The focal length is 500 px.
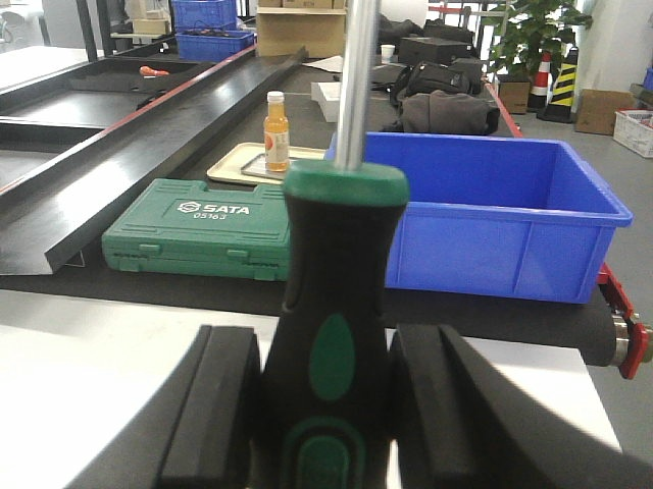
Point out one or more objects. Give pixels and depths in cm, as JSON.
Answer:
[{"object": "orange bottle", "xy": [274, 131], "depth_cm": 124.3}]

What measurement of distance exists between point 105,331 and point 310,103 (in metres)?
1.284

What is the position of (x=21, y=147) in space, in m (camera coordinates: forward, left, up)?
(1.736, 1.040, 0.280)

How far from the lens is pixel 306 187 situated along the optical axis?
0.094 meters

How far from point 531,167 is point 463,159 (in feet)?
0.445

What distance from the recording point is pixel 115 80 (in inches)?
98.12

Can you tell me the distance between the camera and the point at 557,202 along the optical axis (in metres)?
0.988

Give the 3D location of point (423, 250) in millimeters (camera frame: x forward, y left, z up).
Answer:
(809, -156, -34)

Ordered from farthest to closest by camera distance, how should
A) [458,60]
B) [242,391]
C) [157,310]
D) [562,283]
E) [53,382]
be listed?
[458,60], [157,310], [562,283], [53,382], [242,391]

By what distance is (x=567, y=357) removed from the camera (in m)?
0.775

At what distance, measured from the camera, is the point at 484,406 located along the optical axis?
0.083 metres

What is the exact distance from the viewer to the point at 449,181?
1080 millimetres

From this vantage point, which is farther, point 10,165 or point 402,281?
point 10,165

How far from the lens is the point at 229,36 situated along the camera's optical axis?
10.176 ft

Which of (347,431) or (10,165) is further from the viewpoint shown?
(10,165)

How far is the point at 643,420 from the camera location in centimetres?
154.6

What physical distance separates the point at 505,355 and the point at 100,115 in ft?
6.213

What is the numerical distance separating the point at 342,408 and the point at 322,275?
1.04 inches
